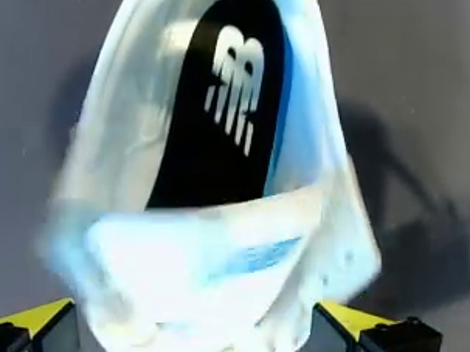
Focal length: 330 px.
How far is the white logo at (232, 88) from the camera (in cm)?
15.8
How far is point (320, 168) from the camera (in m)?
0.110
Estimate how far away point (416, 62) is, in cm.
18.9
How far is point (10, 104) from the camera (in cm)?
19.5
